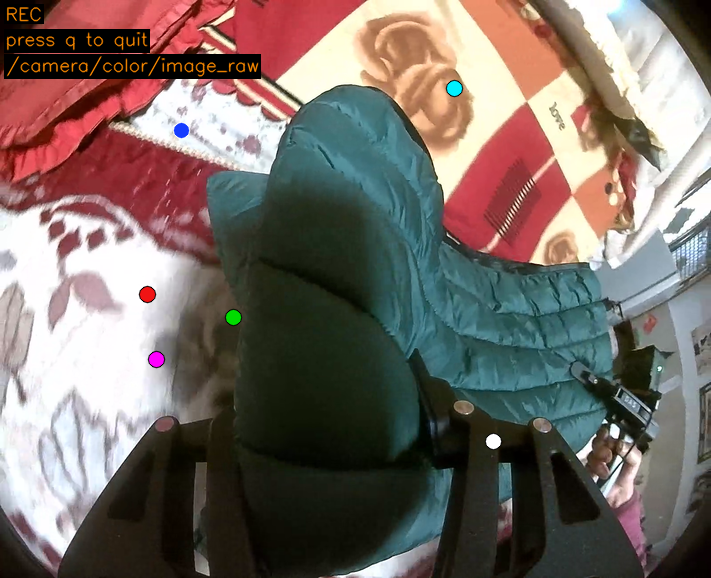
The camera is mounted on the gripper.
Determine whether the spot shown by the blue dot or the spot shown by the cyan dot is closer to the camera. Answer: The spot shown by the blue dot is closest.
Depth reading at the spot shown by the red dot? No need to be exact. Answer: About 17 cm.
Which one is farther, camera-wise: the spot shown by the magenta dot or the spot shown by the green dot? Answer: Farther: the spot shown by the green dot
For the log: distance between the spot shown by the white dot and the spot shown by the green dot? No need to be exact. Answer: Around 19 cm, point to point.
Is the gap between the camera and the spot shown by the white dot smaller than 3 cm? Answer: No
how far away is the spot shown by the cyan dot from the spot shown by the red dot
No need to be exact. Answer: Straight line: 42 cm.
